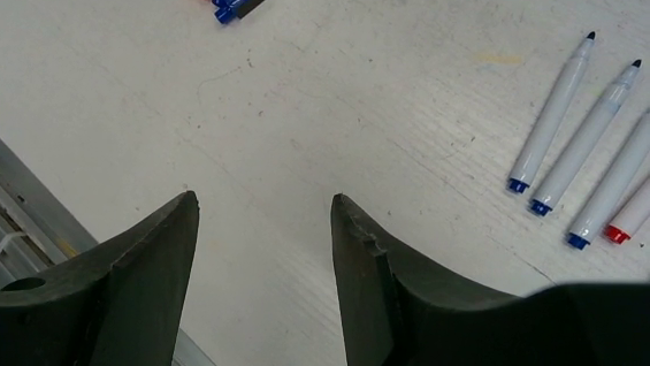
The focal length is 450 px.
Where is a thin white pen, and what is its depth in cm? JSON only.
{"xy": [524, 172], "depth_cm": 22.1}
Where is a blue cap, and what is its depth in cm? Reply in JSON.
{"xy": [576, 241], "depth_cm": 21.0}
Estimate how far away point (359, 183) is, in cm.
25.2
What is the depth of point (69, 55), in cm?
32.6
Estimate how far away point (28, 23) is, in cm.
34.2
